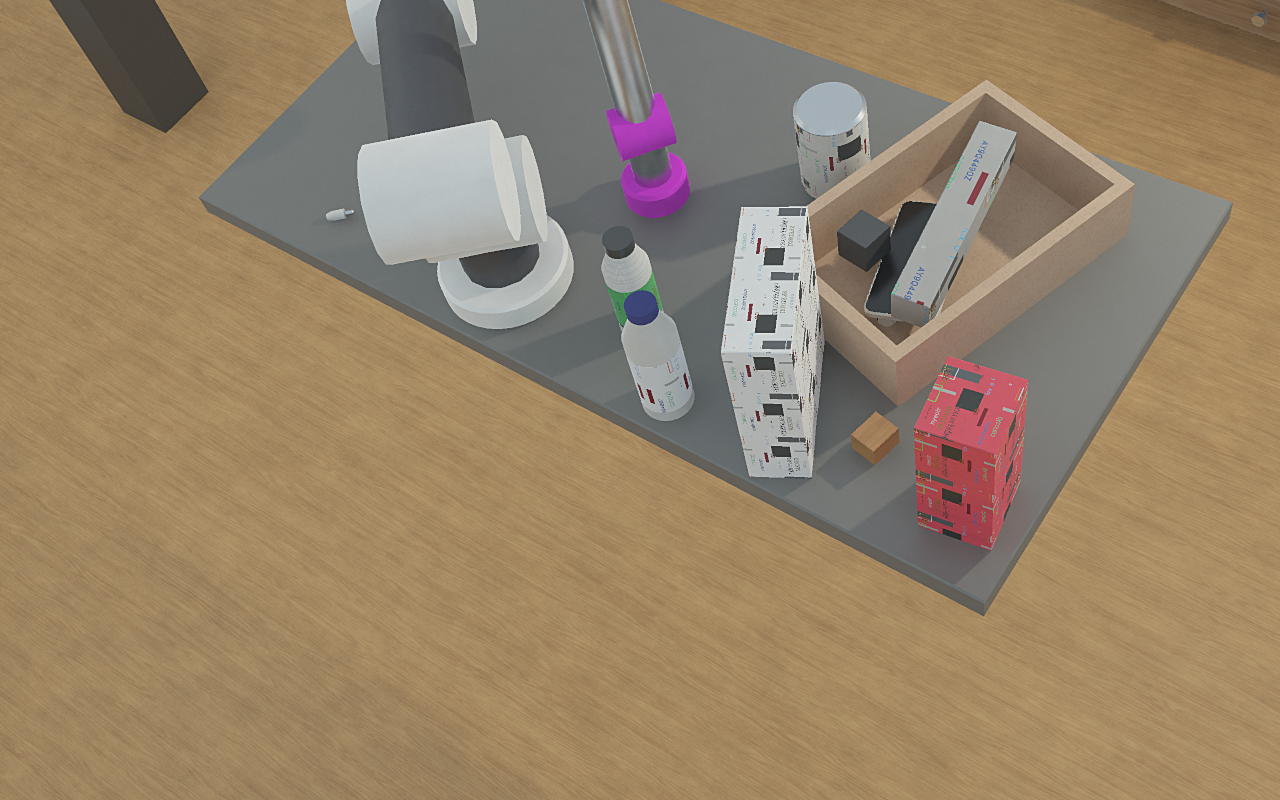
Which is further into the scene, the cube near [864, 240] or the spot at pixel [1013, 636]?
spot at pixel [1013, 636]
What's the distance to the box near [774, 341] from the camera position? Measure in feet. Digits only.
3.9
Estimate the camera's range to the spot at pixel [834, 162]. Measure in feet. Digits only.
4.8
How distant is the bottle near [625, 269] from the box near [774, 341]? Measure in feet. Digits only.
0.8
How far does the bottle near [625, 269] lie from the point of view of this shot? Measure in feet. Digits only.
4.6
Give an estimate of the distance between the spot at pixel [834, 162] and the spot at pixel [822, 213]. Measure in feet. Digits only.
0.2
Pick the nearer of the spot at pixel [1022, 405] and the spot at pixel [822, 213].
spot at pixel [1022, 405]
